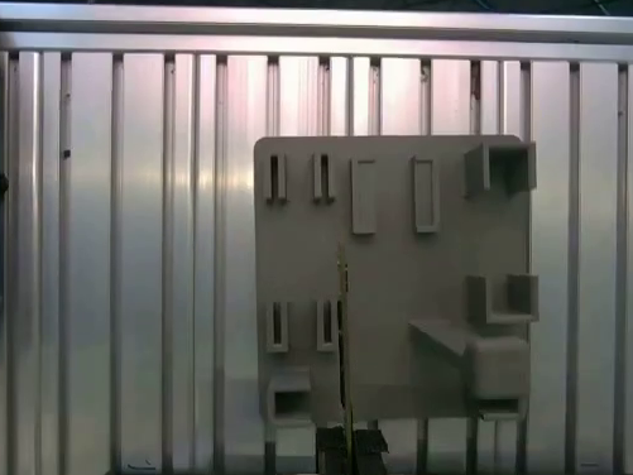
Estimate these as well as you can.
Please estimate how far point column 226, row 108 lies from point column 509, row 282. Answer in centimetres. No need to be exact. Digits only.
25
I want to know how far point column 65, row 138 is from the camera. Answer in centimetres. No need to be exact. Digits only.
39
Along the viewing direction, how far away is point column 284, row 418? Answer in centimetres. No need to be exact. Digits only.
34
